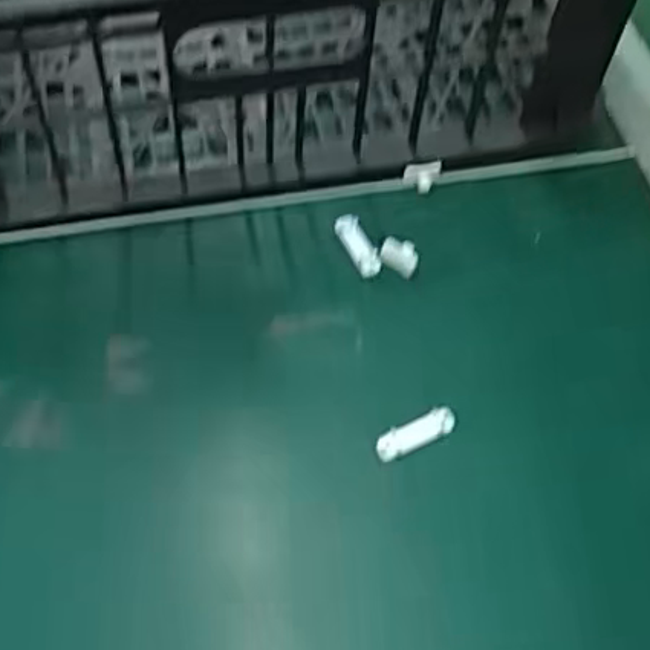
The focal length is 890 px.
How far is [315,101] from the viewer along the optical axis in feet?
1.680

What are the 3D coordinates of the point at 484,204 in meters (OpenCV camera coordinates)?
(0.086, -0.067, 0.497)

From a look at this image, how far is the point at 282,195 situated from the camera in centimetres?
48.3

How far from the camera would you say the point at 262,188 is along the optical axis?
0.480 meters

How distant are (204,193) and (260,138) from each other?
58 mm

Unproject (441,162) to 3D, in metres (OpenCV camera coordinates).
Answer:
(0.064, -0.091, 0.501)

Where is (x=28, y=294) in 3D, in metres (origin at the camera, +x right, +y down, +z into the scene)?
(-0.158, -0.017, 0.461)

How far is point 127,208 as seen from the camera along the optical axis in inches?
18.67

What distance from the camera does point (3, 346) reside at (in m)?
0.434

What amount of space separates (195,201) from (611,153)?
0.776 feet

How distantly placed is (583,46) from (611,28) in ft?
0.051

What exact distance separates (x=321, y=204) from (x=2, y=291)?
0.178 metres

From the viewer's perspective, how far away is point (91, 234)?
18.71 inches

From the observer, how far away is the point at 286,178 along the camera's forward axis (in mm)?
483

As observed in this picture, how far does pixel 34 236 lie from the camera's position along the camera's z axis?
46.9 cm

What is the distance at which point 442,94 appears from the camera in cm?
52.9
